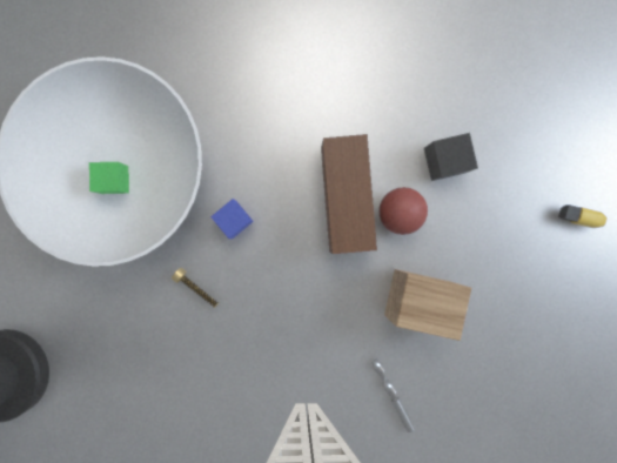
Along the viewing direction, how far away is the block @ column 348, row 194 in cm? A rough figure will do. Approx. 42 centimetres
Range to the surface at column 388, row 303 in cm? A rough figure will do. Approx. 46 centimetres
What is the depth value of the bowl @ column 98, row 129 in cm? A rough figure will do. Approx. 46 centimetres
Looking at this photo, what's the depth of the ball @ column 403, row 210 in cm? A rough figure will do. Approx. 43 centimetres
From where this photo was taken, how far away is the surface at column 394, row 100 in cm? A rough figure will do. Approx. 47 centimetres
The bolt @ column 193, row 287 is less than 20 centimetres from camera, true? True or false? False
